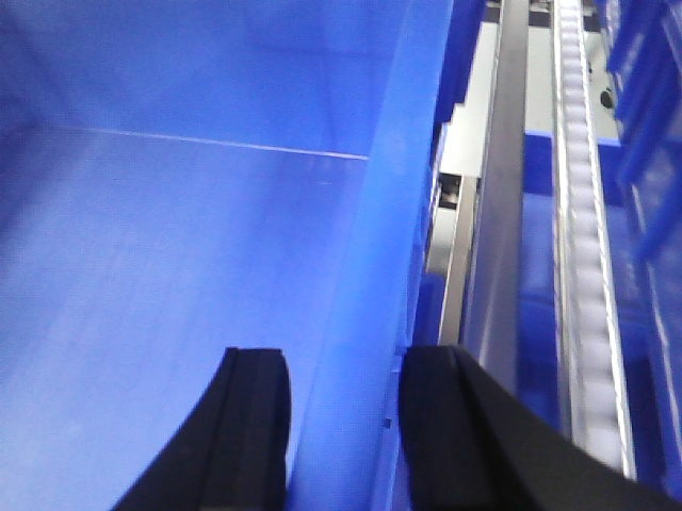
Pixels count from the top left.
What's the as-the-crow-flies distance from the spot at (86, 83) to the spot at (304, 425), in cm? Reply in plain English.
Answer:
Measured in 3D, the distance from the spot at (86, 83) to the spot at (304, 425) is 30.8 cm.
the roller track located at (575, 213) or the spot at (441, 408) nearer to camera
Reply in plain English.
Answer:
Of the two, the roller track located at (575, 213) and the spot at (441, 408), the one nearest the camera is the spot at (441, 408).
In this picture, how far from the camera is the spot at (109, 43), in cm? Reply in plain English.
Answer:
The depth of the spot at (109, 43) is 31.4 cm.
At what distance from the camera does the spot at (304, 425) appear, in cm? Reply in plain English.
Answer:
The spot at (304, 425) lies at roughly 12.3 cm from the camera.
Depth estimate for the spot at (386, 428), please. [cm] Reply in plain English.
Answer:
As far as I can tell, the spot at (386, 428) is 12.9 cm from the camera.
